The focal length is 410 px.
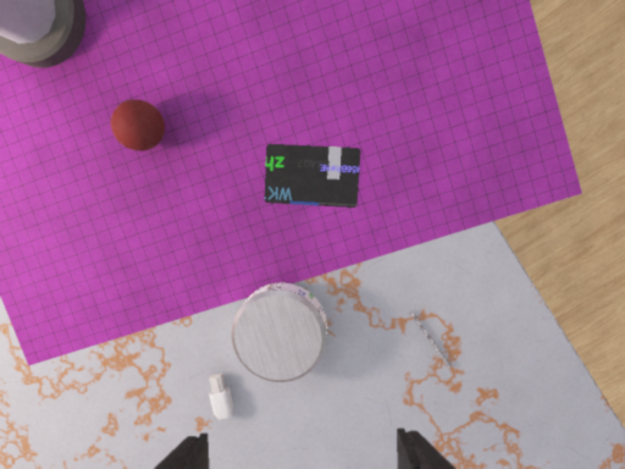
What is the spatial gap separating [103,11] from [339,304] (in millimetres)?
346

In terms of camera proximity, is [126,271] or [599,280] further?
[599,280]

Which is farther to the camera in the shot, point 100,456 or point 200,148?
point 100,456

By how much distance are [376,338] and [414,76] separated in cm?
24.1

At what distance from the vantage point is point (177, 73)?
0.376 metres

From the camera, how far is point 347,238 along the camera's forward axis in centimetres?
38.1

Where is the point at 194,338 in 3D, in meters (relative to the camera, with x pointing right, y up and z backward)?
(-0.116, -0.102, -0.403)

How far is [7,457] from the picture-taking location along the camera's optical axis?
0.433m

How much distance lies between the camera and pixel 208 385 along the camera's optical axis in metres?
0.408

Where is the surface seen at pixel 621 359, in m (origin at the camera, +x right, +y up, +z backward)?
(0.887, -0.359, -1.178)

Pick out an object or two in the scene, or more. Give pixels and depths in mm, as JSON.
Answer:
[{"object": "ball", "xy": [137, 125], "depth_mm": 341}, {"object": "plug", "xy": [220, 397], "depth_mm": 393}, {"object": "card", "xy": [311, 175], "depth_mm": 376}, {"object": "can", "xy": [280, 332], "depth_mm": 359}]

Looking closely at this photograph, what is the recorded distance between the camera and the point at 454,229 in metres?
0.373

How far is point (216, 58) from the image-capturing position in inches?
14.64

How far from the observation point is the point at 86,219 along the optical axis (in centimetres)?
39.8

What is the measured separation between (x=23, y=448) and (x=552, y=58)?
4.444 ft

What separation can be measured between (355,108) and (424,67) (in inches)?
2.67

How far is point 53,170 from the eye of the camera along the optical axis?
39.5 centimetres

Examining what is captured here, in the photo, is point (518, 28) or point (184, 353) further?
point (184, 353)
